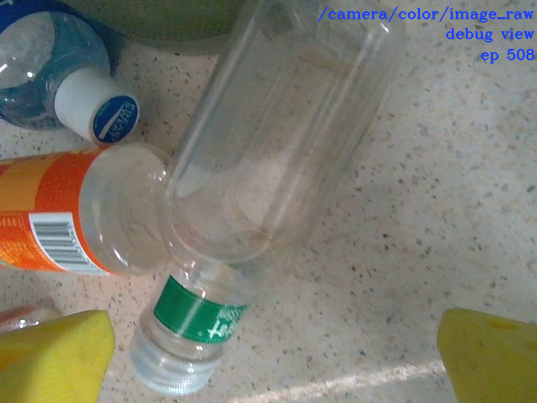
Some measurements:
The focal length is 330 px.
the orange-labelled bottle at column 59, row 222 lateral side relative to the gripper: Left
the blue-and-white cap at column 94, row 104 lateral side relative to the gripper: Left
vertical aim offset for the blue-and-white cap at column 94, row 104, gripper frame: 5 cm up
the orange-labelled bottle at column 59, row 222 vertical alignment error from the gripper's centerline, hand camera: 1 cm up
